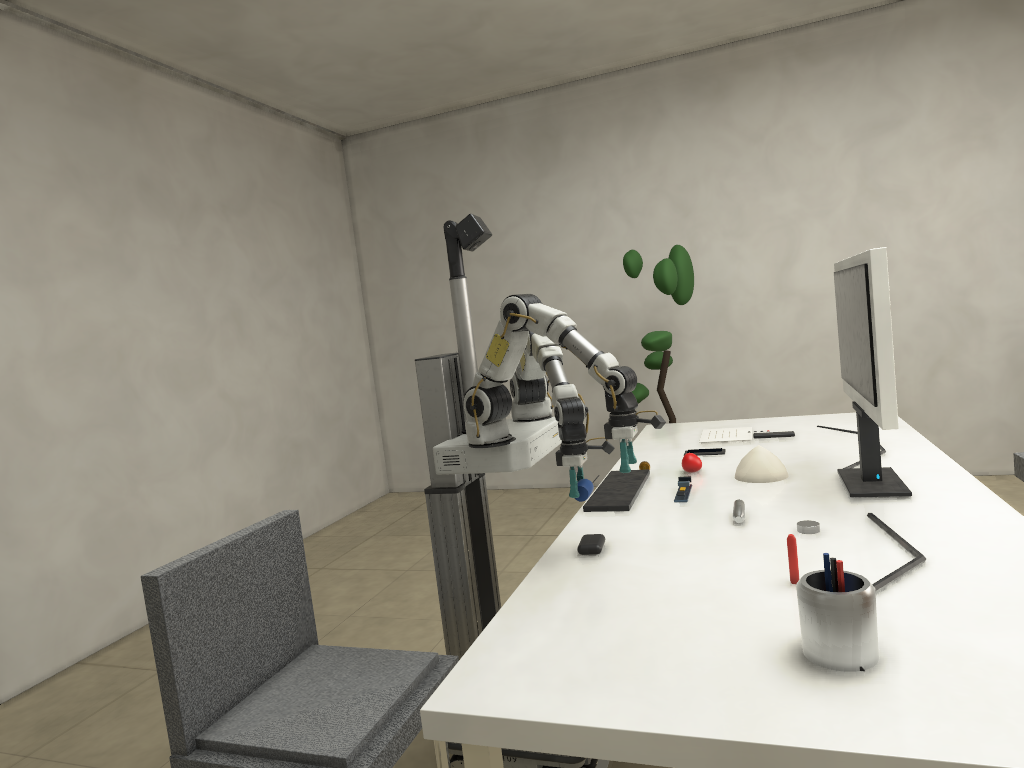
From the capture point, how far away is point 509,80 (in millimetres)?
4805

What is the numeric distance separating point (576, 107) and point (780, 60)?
1.420 meters

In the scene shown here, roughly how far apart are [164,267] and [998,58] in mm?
5177

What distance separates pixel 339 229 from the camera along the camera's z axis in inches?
218.04

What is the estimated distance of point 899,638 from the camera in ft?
3.583

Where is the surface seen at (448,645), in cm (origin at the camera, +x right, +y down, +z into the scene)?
(-19.1, 78.6, 200.1)

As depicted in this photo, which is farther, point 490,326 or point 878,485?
point 490,326

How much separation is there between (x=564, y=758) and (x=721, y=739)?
107.8 centimetres

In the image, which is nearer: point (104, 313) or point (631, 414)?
point (631, 414)

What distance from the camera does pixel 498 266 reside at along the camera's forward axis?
17.513ft

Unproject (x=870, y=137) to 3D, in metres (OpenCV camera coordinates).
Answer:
(2.354, -1.619, 4.374)

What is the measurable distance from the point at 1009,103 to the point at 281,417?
511.3cm

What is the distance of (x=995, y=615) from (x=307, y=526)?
174.10 inches

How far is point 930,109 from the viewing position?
424.6 centimetres

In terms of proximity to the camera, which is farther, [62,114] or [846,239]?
[846,239]

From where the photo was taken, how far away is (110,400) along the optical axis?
3452 millimetres

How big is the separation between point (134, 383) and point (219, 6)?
1988 mm

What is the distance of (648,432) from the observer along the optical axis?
124.94 inches

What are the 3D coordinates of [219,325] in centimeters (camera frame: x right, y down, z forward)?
(-184.5, -36.9, 420.2)

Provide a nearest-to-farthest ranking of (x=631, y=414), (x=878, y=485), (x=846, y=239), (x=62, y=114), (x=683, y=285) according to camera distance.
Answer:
1. (x=631, y=414)
2. (x=878, y=485)
3. (x=62, y=114)
4. (x=683, y=285)
5. (x=846, y=239)

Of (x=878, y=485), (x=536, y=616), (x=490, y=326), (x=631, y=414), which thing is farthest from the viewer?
(x=490, y=326)

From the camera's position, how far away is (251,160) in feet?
15.099

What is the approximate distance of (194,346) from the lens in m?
4.000
